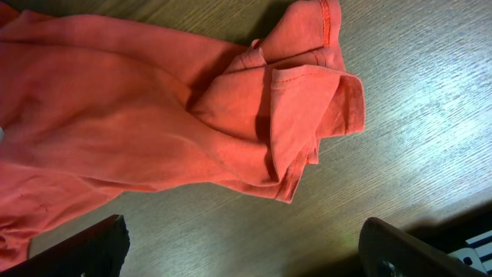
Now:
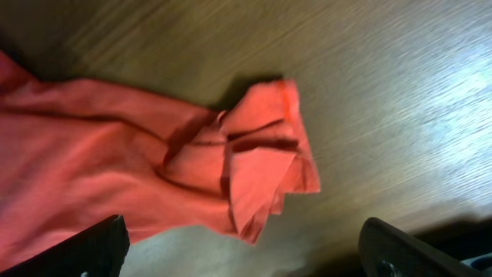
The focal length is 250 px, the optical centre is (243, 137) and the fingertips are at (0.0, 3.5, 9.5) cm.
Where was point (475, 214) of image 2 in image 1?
[432, 218]
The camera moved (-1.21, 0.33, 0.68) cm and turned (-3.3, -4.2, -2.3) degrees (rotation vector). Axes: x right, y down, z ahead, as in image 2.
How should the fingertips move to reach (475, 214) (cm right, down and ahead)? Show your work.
Match in image 1: (432, 218)
Lens distortion: small
Without the rotation = (432, 218) rotated by (3.3, 4.2, 2.3) degrees = (455, 215)
Disparity in x = 455 - 475 = -20 px
Pixels from centre = 455 - 243 = 212 px
Depth = (focal length * move right - pixels from centre * move ahead) / disparity = (250 * (-1.21) - 212 * 0.68) / (-20) = (-302.5 - 144.16) / (-20) = -446.66 / (-20) = 22.3 cm
Right of the camera: about 20.9 cm
Down from the camera: about 6.9 cm
From the fingertips = (right, down, depth) - fingertips = (20.9, 6.9, 22.3) - (0.0, 3.5, 9.5) = (20.9, 3.4, 12.8) cm
Between the fingers? no
